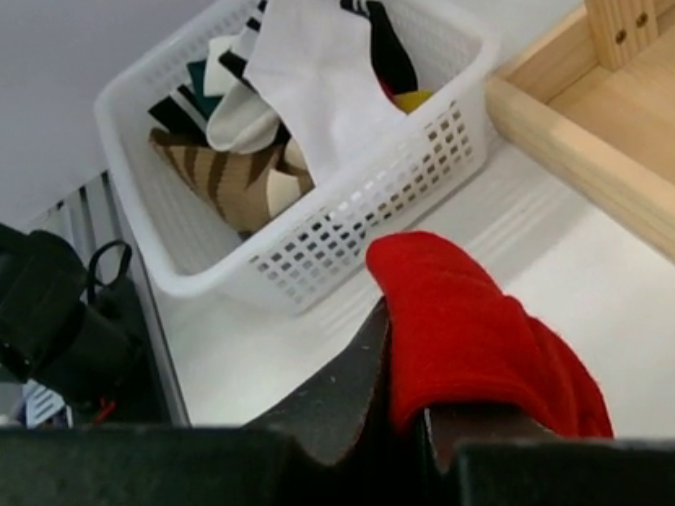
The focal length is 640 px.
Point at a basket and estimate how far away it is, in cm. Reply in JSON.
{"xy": [293, 262], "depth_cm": 40.5}
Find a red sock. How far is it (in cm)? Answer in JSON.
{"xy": [467, 340], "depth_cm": 9.7}
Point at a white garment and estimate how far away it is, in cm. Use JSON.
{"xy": [311, 69], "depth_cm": 44.8}
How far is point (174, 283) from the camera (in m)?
0.370
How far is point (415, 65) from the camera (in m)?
0.514
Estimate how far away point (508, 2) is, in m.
0.608
